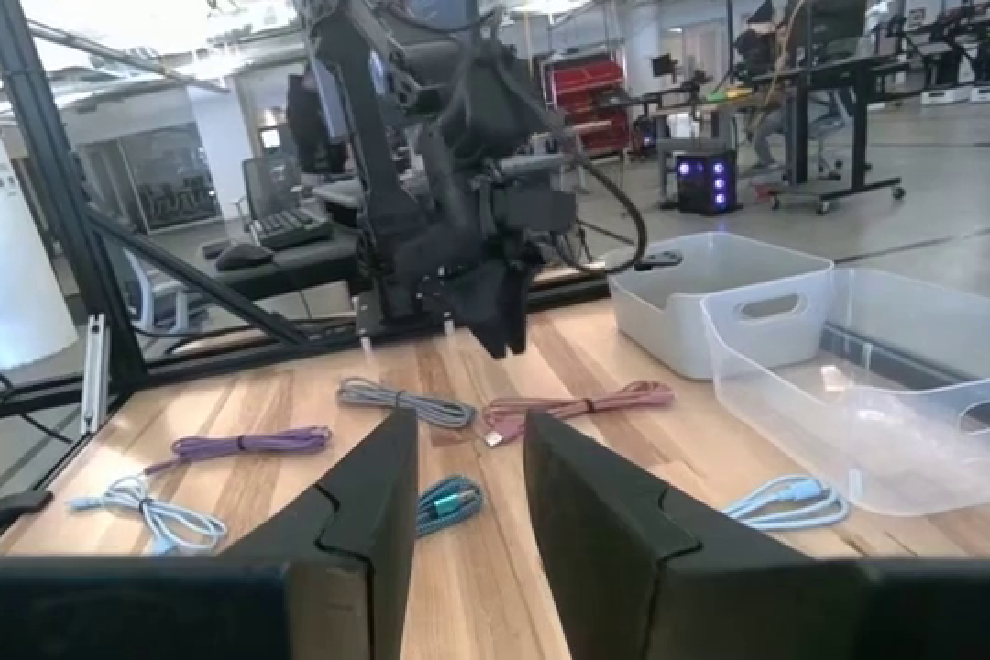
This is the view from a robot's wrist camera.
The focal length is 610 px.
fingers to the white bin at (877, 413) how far 31.5 cm.
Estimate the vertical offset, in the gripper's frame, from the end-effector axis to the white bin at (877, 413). 9.3 cm down.
